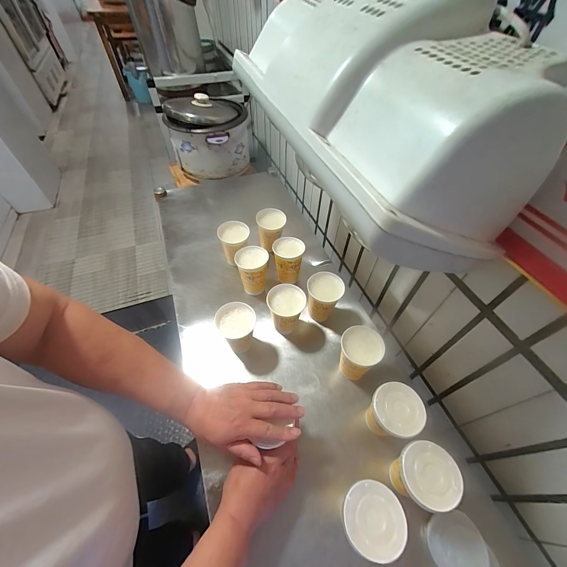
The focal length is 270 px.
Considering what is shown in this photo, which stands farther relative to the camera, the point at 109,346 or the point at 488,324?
the point at 488,324

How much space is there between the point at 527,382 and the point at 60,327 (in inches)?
24.16

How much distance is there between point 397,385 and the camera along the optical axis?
43.7 centimetres

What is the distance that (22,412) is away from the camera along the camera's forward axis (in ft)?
0.747

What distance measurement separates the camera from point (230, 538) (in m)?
0.320

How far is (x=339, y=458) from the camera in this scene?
46.7 centimetres

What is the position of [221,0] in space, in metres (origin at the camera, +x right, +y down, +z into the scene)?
(-0.263, -1.205, 1.146)

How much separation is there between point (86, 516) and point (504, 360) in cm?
53.5

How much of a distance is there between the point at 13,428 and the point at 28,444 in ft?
0.060

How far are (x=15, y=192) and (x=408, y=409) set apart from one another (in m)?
2.131

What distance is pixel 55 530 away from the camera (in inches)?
8.27

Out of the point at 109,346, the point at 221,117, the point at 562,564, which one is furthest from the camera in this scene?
the point at 221,117

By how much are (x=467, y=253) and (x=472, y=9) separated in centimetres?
23.8

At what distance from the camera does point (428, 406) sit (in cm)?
57.2

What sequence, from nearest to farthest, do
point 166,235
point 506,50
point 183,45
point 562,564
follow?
point 506,50
point 562,564
point 166,235
point 183,45

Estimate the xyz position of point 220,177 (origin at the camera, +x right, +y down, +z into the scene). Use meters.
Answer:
(-0.235, -0.395, 1.004)

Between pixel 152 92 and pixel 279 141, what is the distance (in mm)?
512

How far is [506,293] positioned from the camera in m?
0.371

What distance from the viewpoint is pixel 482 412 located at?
45.8 centimetres

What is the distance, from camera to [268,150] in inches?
45.45

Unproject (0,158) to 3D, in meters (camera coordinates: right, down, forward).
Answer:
(-1.462, -0.647, 1.388)

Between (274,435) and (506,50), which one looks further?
(274,435)

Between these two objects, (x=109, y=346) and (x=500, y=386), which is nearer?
(x=109, y=346)
